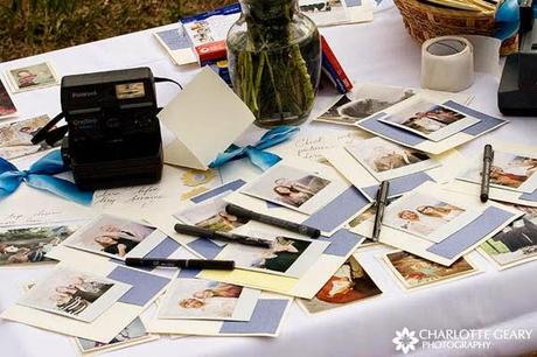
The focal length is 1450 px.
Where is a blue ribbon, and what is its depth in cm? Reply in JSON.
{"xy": [257, 149], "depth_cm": 183.0}
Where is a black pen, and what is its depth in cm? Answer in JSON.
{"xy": [182, 264], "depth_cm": 161.4}
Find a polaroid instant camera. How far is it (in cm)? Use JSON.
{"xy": [109, 128], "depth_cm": 178.3}
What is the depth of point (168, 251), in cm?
164.8
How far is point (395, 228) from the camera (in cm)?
163.9
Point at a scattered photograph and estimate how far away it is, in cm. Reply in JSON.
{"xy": [75, 294], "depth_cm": 159.1}
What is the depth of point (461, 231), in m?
1.622
